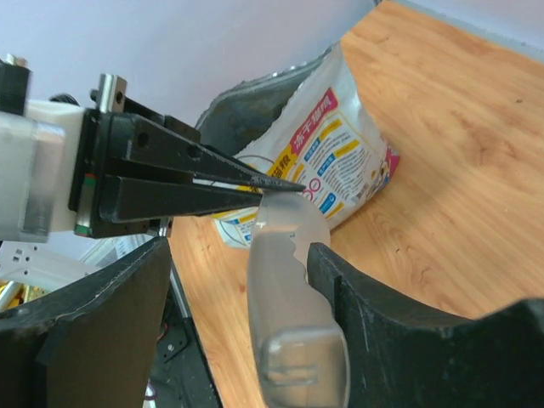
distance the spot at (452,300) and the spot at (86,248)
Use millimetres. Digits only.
843
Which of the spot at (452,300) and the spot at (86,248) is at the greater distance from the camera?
spot at (86,248)
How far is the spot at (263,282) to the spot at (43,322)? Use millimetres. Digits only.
71
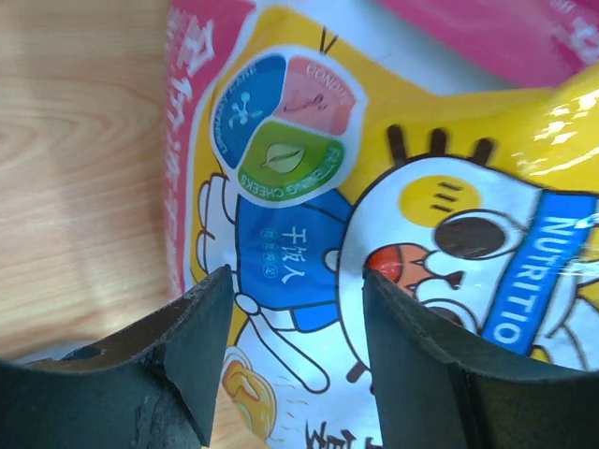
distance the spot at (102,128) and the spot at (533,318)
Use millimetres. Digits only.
231
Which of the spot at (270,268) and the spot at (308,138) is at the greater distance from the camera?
spot at (270,268)
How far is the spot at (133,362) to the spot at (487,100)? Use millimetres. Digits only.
100
